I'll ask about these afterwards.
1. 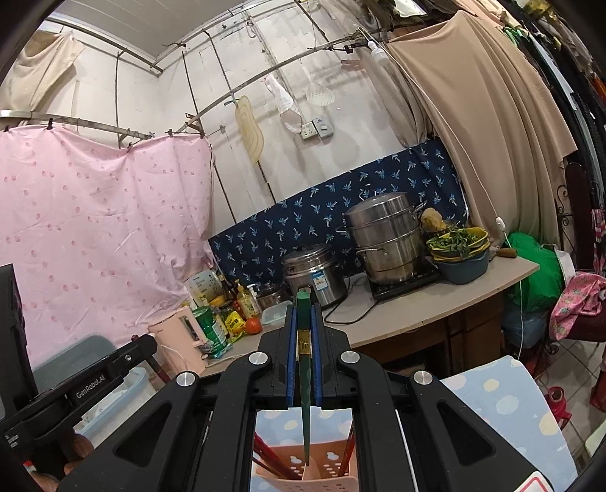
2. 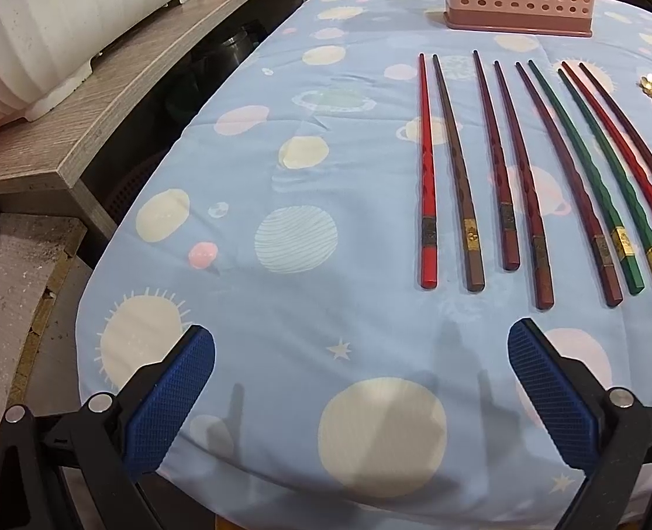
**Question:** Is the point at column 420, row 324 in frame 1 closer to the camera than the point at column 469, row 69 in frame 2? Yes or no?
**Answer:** no

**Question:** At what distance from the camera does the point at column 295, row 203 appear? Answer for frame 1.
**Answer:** roughly 1210 mm

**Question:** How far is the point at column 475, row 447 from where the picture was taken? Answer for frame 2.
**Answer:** roughly 124 mm

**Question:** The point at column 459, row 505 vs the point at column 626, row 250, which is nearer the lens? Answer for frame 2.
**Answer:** the point at column 459, row 505

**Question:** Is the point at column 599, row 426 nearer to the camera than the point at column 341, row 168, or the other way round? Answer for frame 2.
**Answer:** the point at column 599, row 426

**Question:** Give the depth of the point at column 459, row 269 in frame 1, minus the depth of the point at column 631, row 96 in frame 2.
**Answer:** 460 mm

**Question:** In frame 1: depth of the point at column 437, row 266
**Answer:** roughly 774 mm

